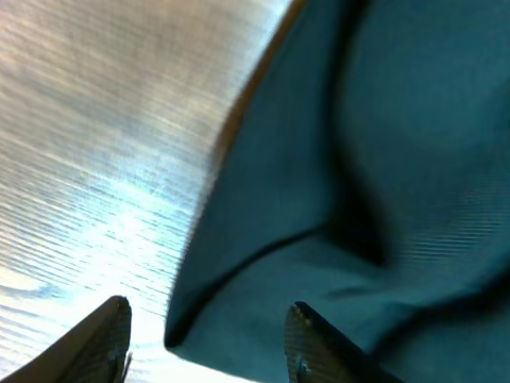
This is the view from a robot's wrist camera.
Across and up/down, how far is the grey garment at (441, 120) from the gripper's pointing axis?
Right: 8.5 centimetres, up: 4.1 centimetres.

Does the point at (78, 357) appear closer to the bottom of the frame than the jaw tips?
Yes.

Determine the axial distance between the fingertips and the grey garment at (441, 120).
Roughly 5.4 centimetres.

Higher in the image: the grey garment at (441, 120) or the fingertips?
The grey garment at (441, 120).

